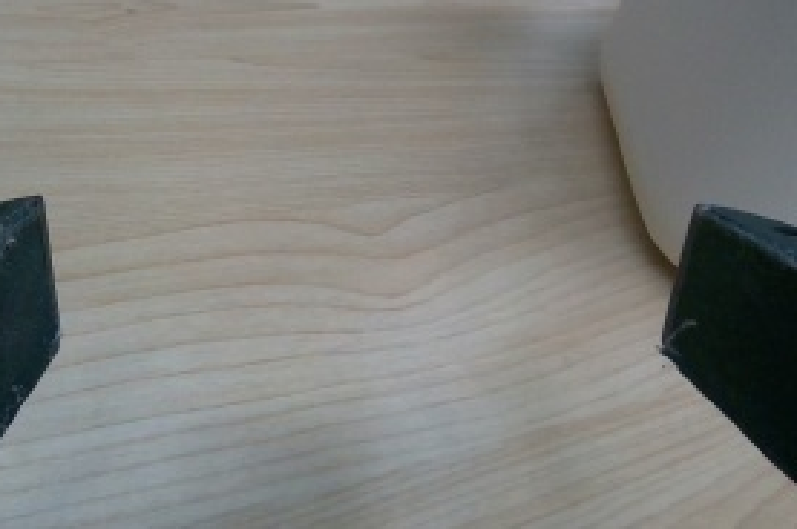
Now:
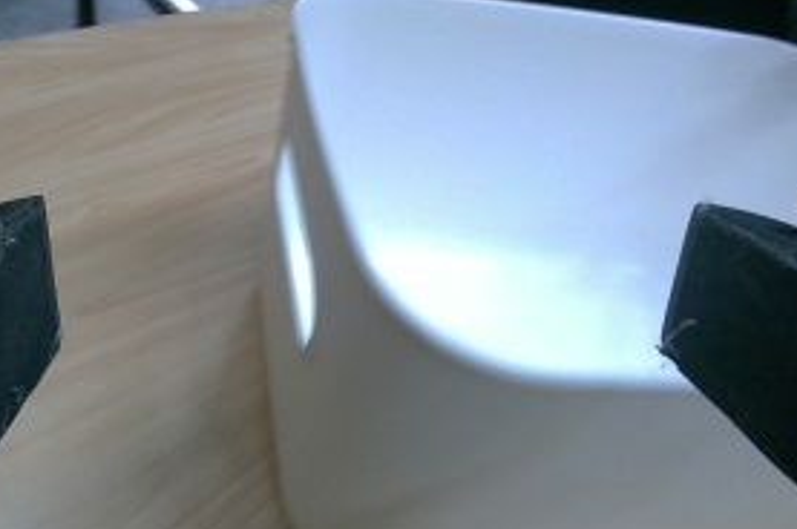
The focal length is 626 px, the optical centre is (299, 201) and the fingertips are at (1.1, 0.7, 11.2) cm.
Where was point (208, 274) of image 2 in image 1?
[536, 62]
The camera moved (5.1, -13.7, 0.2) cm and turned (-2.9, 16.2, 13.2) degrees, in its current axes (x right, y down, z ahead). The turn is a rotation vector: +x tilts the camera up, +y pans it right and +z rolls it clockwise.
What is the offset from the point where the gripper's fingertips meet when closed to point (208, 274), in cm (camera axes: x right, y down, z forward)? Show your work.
Match in image 1: (536, 62)
Lens distortion: small
Without the rotation = (536, 62) rotated by (2.9, -16.2, -13.2) degrees = (313, 8)
Disparity in y = 8 - 274 = -266 px
Pixels from centre = 8 - 201 = -193 px
Depth = (focal length * move down - pixels from centre * move ahead) / disparity = (626 * (-13.7) - (-193) * 0.2) / (-266) = (-8576.2 - (-38.6)) / (-266) = -8537.6 / (-266) = 32.1 cm
Right of the camera = (x - centre x) * depth / focal length = (208 - 299) * 32.1 / 626 = -4.7 cm
Down from the camera = (y - centre y) * depth / focal length = (274 - 201) * 32.1 / 626 = 3.7 cm
From the fingertips = (right, down, depth) - fingertips = (-4.7, 3.7, 32.1) - (1.1, 0.7, 11.2) = (-5.8, 3.0, 20.9) cm
Is that point where the fingertips would close? no
